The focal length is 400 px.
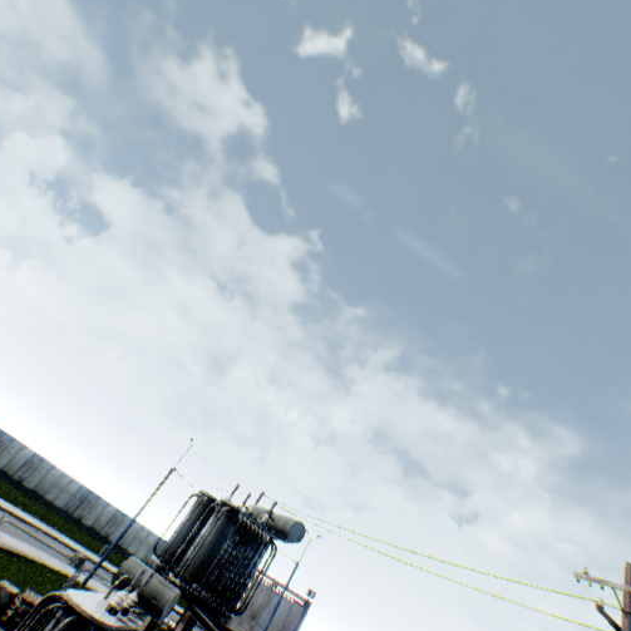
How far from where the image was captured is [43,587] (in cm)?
2057

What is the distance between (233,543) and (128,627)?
499cm

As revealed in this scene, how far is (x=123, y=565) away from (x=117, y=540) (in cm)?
1884

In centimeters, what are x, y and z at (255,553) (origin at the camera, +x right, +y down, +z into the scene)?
(-209, 868, 1545)

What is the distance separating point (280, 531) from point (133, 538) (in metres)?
42.2

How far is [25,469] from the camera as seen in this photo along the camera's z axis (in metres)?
46.2

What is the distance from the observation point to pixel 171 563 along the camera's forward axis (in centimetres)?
1547

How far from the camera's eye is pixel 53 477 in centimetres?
4731

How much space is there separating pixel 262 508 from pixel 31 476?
39471 mm

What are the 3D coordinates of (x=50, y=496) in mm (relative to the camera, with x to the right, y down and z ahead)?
(-28098, 19197, 46894)

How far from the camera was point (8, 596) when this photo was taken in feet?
51.1

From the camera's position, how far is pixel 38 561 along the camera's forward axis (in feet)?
83.9

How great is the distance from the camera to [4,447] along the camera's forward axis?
4555 cm

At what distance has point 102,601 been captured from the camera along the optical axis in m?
10.7

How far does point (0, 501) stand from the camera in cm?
3436

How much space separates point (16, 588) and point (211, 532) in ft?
23.6

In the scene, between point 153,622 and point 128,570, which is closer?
point 128,570

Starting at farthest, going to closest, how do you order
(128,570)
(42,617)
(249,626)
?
(249,626) > (128,570) > (42,617)

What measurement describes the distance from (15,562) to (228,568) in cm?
1255

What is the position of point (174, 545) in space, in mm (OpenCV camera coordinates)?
(-5426, 9007, 16926)

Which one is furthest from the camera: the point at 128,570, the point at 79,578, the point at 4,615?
the point at 79,578

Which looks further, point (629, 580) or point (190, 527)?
point (190, 527)
